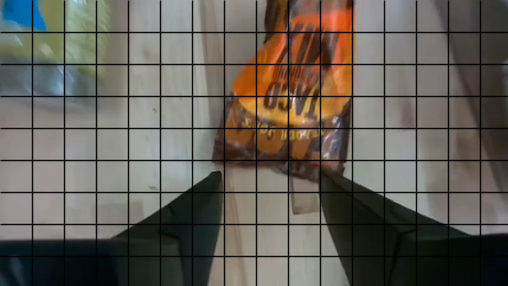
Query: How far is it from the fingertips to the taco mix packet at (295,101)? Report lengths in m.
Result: 0.059 m
